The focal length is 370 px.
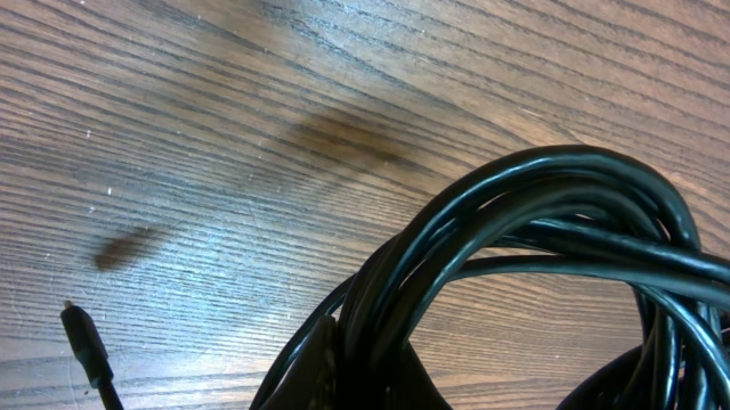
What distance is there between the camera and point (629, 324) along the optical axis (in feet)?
0.875

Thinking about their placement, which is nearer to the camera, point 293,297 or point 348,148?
point 348,148

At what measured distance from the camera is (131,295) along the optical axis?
16.4cm

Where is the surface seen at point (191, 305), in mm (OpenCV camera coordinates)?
(-82, 47, 174)

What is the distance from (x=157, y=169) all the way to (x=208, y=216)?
0.090ft

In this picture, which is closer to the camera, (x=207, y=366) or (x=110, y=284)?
(x=110, y=284)

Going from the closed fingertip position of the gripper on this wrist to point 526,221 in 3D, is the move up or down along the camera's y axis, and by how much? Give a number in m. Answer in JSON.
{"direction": "up", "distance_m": 0.030}

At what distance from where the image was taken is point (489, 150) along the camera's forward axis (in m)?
0.179

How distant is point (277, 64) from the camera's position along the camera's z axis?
141 millimetres

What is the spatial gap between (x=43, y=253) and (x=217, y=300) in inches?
2.76

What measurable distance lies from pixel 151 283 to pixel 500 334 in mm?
201

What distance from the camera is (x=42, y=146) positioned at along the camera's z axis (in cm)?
13.3

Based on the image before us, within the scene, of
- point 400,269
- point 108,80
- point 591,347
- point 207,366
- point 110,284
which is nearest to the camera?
point 400,269

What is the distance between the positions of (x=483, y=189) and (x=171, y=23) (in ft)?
0.390

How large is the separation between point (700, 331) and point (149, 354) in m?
0.213

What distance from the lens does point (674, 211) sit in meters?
0.091

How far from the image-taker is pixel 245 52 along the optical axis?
13.6 centimetres

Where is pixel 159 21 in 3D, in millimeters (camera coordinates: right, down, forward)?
(-71, -63, 126)

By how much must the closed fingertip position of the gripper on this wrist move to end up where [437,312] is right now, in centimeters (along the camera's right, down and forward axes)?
(4.2, 2.8, 11.9)

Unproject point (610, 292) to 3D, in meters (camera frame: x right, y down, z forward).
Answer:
(0.164, 0.058, 0.247)

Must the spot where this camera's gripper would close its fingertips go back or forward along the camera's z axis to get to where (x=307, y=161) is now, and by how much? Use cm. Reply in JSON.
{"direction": "forward", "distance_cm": 6.4}

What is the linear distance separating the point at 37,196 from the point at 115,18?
0.241 feet

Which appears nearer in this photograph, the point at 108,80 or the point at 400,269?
the point at 400,269

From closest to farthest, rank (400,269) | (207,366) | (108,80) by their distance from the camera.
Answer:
(400,269) < (108,80) < (207,366)

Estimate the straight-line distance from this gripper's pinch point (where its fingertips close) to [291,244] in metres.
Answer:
0.087

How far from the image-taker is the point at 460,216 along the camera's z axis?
89mm

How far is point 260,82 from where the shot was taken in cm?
14.2
